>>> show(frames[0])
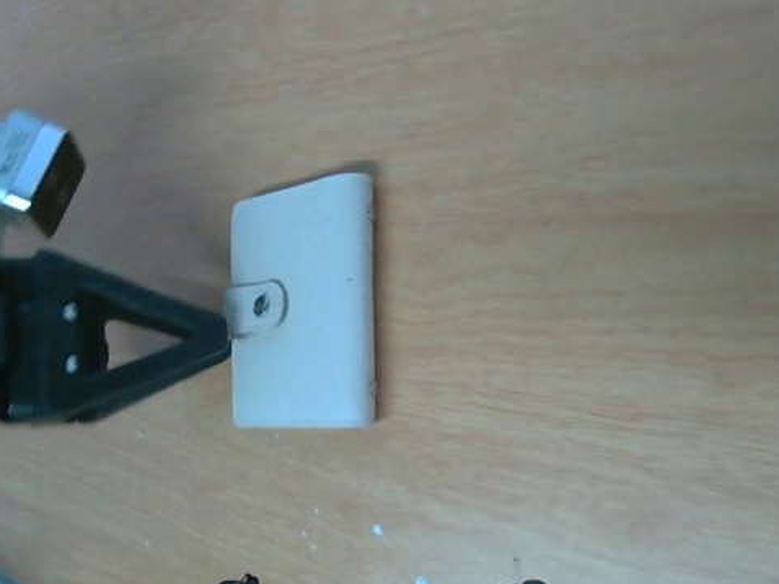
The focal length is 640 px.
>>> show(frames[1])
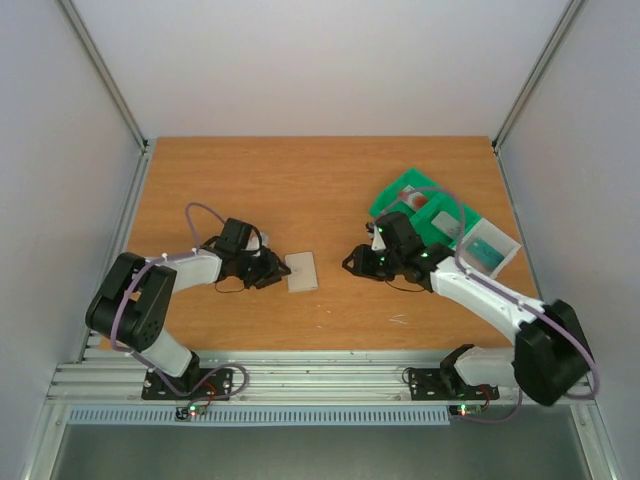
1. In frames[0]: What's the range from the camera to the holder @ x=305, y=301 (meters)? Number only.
0.272
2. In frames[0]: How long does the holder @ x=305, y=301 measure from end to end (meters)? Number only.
0.103
